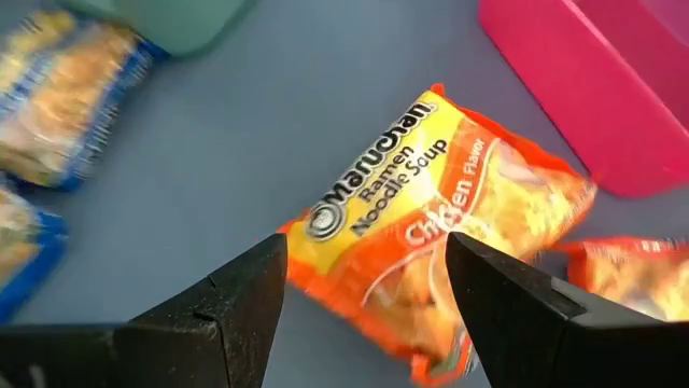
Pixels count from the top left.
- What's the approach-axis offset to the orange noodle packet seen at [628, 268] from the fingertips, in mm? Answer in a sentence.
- Along the tool axis, the orange noodle packet seen at [628, 268] sits beyond the tool tip by 42mm.
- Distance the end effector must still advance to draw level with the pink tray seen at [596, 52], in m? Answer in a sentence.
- In the gripper's forward direction, the gap from the tips to the pink tray seen at [596, 52] measures 0.081m.
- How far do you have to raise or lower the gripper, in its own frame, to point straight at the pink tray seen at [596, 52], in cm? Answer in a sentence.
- The up/down move of the end effector in its own frame that lines it up with the pink tray seen at [596, 52] is 6.0cm up.
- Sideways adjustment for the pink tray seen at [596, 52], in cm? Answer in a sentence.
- Seen from the wrist camera, the pink tray seen at [596, 52] is offset from the fingertips by 10.8cm to the right.
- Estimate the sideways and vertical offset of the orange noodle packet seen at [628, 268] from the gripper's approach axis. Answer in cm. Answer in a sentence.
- The alignment correction needed for the orange noodle packet seen at [628, 268] in the tool frame is 12.0cm to the right and 3.3cm down.
